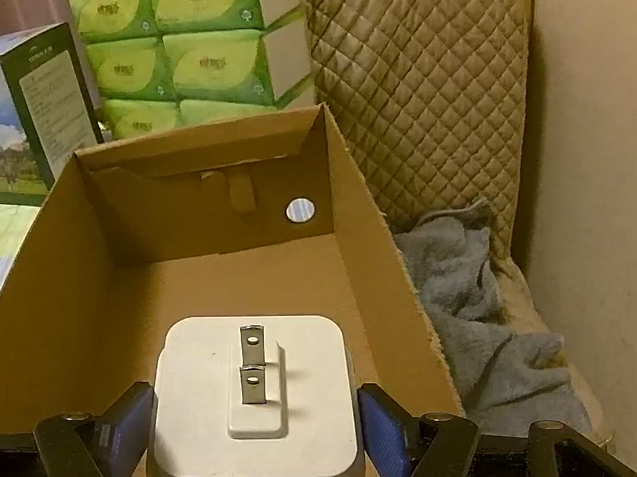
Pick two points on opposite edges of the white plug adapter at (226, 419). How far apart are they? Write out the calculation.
Physical size: about 4.9 cm
Opposite edges: (152, 419), (358, 419)
Size in the image = 358 - 152 = 206 px
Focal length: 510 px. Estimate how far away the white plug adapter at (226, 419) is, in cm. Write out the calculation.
Depth = focal length * physical size / size in the image = 510 * 4.9 / 206 = 12.1 cm
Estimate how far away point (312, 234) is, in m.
0.461
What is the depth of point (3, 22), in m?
1.280
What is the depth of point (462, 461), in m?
0.076
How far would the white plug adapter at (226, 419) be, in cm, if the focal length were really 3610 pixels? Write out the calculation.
Depth = focal length * physical size / size in the image = 3610 * 4.9 / 206 = 85.9 cm
